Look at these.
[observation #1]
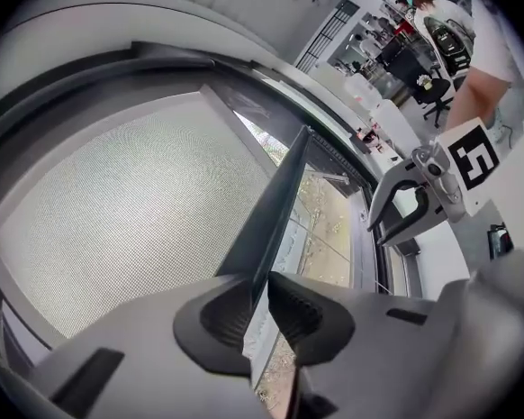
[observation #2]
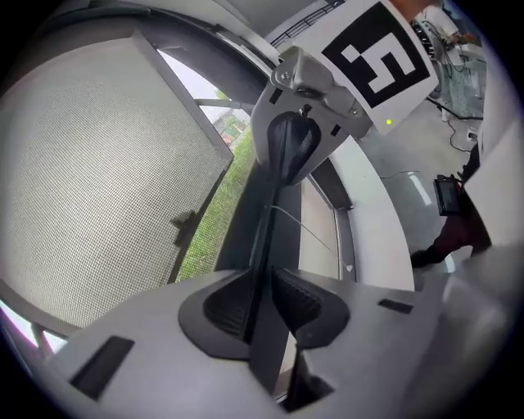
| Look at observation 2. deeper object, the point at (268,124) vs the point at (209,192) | The point at (209,192) |
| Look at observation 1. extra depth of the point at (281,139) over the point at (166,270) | 26.6 cm |
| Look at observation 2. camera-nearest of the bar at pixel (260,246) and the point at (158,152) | The bar at pixel (260,246) |
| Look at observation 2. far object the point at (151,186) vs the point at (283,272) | The point at (151,186) |
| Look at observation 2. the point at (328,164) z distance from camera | 55.7 cm |
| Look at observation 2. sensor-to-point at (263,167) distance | 15.4 cm |
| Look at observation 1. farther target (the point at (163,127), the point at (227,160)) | The point at (227,160) |
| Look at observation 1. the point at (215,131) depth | 43.5 cm |
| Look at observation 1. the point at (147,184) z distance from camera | 25.0 cm |
